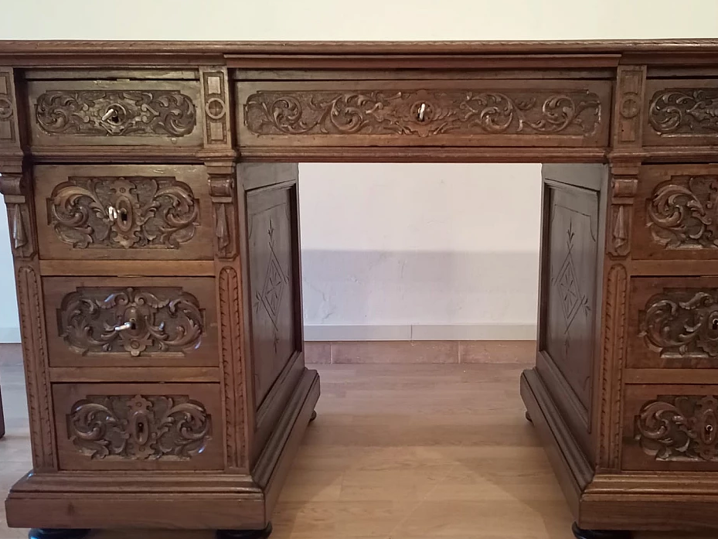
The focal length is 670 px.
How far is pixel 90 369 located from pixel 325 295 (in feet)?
4.04

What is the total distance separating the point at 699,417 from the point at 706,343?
0.15 metres

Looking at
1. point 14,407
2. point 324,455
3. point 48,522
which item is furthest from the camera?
point 14,407

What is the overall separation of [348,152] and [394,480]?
2.68 feet

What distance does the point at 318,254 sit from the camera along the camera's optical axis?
8.17ft

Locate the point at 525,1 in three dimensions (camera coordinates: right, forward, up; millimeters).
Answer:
(565, 2261, 904)

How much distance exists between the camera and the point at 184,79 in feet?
4.13

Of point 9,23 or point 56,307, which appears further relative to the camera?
point 9,23

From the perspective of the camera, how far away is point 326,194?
8.03 feet

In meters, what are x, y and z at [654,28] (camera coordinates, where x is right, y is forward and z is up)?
(1.00, 2.24, 0.82)

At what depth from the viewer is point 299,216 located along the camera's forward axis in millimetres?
2136

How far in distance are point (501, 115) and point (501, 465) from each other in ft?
2.96

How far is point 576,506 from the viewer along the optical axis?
1298 mm

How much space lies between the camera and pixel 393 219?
8.01 feet

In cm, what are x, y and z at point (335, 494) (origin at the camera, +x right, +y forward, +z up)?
(-6, 156, -53)

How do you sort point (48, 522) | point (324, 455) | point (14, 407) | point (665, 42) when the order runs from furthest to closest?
1. point (14, 407)
2. point (324, 455)
3. point (48, 522)
4. point (665, 42)

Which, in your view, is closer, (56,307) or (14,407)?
(56,307)

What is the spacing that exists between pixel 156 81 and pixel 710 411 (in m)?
1.23

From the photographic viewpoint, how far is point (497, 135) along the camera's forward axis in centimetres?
125

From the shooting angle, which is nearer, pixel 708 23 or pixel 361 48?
pixel 361 48

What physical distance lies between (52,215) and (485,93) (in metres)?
0.85

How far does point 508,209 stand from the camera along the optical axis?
2.41 m

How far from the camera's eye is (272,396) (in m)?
1.60
